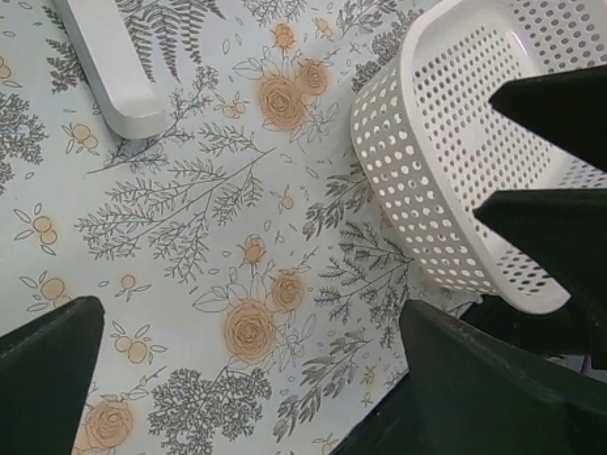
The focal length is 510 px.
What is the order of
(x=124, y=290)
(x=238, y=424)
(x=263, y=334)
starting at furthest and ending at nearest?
(x=263, y=334)
(x=238, y=424)
(x=124, y=290)

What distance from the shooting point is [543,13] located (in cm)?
56.8

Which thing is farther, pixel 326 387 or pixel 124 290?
pixel 326 387

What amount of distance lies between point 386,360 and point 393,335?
0.069 feet

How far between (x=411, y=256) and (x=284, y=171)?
0.138 meters

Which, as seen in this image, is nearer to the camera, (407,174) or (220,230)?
(220,230)

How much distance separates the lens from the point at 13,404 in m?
0.090

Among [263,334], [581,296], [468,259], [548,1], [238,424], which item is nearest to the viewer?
[581,296]

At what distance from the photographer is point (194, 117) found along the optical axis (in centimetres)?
34.5

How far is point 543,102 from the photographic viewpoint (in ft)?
0.776

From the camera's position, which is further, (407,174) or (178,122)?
(407,174)

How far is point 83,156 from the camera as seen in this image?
29.5 cm

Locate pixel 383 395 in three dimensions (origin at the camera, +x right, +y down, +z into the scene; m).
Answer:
(0.062, 0.130, 0.399)

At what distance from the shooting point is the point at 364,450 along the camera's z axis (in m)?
0.378

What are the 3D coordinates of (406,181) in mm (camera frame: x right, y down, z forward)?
(72, -33, 374)

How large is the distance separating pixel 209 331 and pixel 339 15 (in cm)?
29.0

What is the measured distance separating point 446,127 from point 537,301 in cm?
18.7

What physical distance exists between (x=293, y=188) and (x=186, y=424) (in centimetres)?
18.0

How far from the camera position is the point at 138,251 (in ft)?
0.999

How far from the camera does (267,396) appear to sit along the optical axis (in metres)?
0.338

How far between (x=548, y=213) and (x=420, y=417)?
0.938 feet

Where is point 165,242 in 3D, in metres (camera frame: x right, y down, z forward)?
(-0.087, 0.009, 0.316)

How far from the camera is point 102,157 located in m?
0.302
